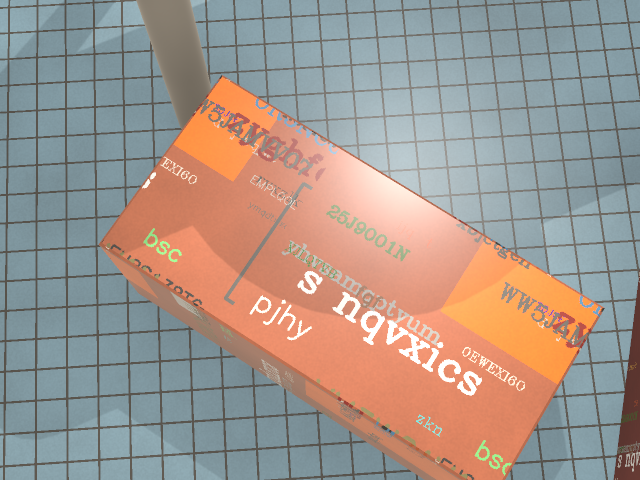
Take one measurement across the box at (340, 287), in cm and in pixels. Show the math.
Real size ≈ 13.3 cm
Edge pixels: (151, 172), (543, 411)
Size in the image = √((543 - 151)² + (411 - 172)²) = 459 px
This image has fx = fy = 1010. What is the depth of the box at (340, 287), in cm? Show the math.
Depth = focal length · real size / size in the image = 1010 · 13.3 / 459 = 29.3 cm
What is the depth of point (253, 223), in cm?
29.4
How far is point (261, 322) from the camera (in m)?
0.287
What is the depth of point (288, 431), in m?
0.350
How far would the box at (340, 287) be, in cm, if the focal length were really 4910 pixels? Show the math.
Depth = focal length · real size / size in the image = 4910 · 13.3 / 459 = 142.3 cm
